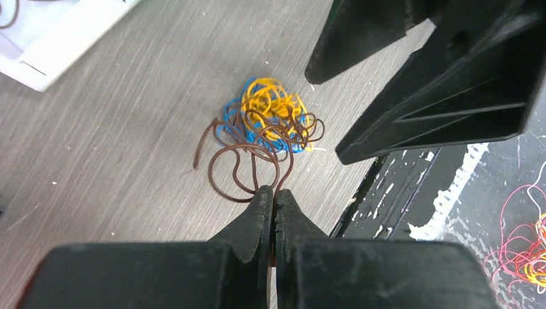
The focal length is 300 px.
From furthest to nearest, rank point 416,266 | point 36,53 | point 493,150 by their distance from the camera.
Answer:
point 493,150
point 36,53
point 416,266

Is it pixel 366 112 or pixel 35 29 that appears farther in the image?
pixel 35 29

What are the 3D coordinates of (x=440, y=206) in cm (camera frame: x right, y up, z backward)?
(22.3, -7.0, -40.0)

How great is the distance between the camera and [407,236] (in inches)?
15.49

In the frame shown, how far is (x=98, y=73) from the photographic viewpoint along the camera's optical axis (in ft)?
0.95

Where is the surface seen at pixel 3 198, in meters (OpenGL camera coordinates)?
(-0.252, -0.041, -0.284)

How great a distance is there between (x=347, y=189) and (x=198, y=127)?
0.19 meters

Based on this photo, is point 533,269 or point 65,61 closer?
point 65,61

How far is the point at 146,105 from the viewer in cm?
30.2

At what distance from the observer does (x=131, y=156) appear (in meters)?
0.31

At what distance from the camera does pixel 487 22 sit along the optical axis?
0.278 ft

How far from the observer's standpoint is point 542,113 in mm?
421

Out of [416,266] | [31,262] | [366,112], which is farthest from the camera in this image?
[31,262]

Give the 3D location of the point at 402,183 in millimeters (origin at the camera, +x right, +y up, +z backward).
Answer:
(166, -37, -385)

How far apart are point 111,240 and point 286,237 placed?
0.959 feet

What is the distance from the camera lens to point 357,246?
34mm

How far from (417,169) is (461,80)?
0.29 m

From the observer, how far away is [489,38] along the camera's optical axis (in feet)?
0.29

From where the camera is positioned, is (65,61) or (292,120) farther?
(292,120)

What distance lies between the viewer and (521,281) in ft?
1.48

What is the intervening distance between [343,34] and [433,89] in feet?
0.23

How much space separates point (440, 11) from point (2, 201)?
1.257 ft

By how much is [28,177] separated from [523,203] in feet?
2.02
